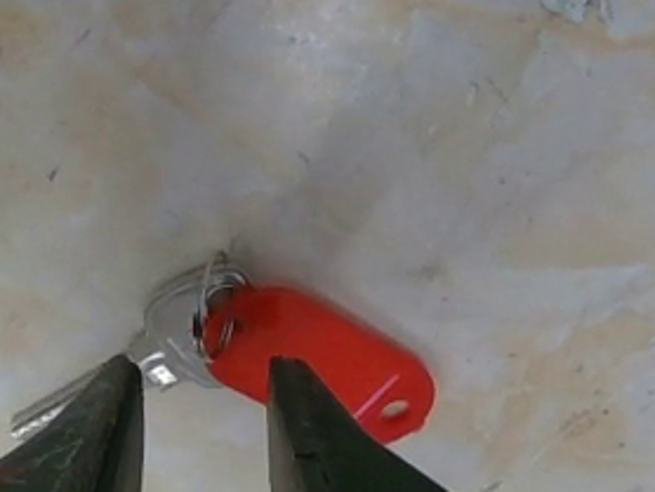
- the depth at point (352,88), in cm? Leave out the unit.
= 14.2
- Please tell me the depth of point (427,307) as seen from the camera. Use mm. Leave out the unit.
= 167
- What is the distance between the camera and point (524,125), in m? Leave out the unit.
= 0.152
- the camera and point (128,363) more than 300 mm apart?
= No
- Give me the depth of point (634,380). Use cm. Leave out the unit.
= 18.6
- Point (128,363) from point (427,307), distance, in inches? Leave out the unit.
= 2.2
